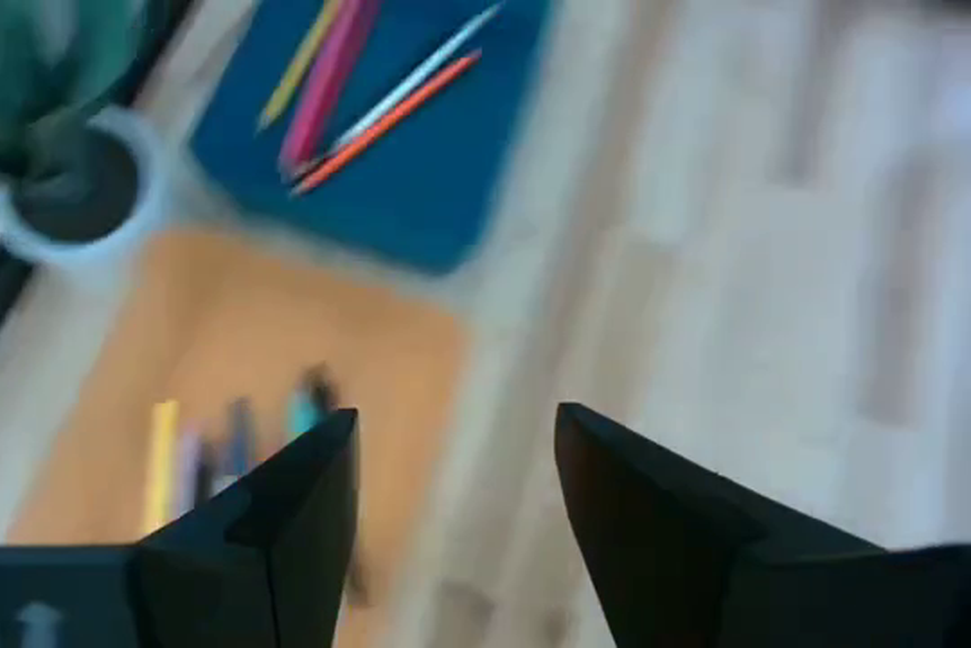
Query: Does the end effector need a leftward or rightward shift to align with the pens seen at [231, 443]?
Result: Compared with the jaws, the pens seen at [231, 443] is off to the left.
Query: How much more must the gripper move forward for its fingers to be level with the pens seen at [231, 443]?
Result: Counting only the direction the gripper points, the pens seen at [231, 443] is ahead of the jaw tips by 21.4 centimeters.
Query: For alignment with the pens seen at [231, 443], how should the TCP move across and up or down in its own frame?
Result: The sideways and vertical offset from the gripper's axis to the pens seen at [231, 443] is 11.5 centimeters left and 13.1 centimeters down.
